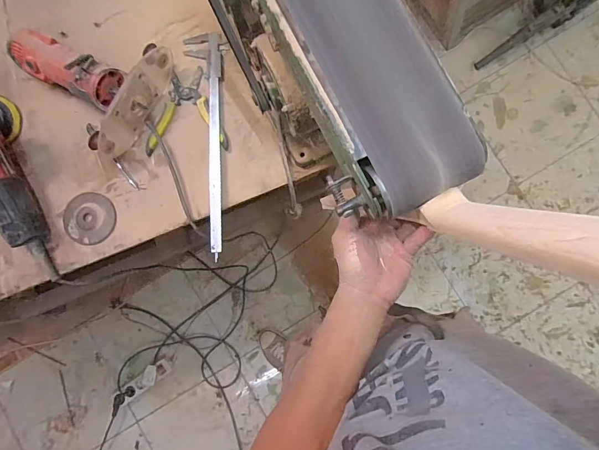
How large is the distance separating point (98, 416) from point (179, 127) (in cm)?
115.6

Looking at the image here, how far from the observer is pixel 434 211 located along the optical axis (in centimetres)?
34.9

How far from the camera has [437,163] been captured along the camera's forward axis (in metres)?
0.34

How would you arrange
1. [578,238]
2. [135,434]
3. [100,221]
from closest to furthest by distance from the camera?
1. [578,238]
2. [100,221]
3. [135,434]

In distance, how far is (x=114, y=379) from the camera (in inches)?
49.03

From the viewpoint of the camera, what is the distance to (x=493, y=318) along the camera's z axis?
1266 millimetres

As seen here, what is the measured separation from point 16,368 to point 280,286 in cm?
97.7

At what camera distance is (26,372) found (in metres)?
1.27

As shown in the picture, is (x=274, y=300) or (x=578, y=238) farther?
(x=274, y=300)

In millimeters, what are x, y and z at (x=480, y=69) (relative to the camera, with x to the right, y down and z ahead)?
(671, -577, 1333)

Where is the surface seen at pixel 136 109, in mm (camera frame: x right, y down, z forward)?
(-270, -191, 594)

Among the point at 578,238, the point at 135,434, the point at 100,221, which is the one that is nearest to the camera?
the point at 578,238

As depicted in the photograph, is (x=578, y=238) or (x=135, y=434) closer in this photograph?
(x=578, y=238)

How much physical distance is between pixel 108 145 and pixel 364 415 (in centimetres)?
53.8

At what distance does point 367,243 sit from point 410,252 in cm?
4.8

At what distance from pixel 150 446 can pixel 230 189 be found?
1113mm

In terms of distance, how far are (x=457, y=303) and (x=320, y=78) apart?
3.750 ft

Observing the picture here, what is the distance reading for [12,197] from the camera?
1.822 ft

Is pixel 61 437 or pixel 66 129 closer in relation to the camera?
pixel 66 129

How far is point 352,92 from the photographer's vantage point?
1.140 ft

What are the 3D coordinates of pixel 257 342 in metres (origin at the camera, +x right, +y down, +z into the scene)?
(-0.149, 0.412, 1.264)

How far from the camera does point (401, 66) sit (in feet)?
1.13

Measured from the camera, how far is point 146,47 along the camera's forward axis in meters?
0.58
